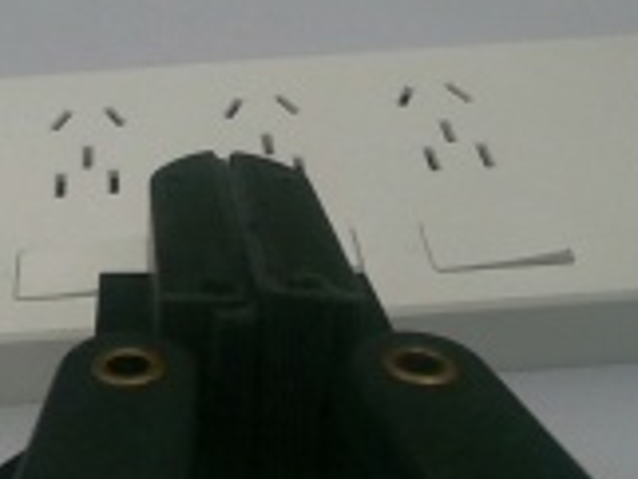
Input: What's the depth of the strip near (521, 188) in this frame in centimeters? Write numbers in words. If it isn't there, say 'not visible'.
Output: Twenty-one centimetres.
Input: depth of point (441, 41)
Answer in centimeters. Write numbers in words.
Output: Twenty-nine centimetres.
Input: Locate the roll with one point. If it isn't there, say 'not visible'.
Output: not visible
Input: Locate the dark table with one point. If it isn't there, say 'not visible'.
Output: not visible
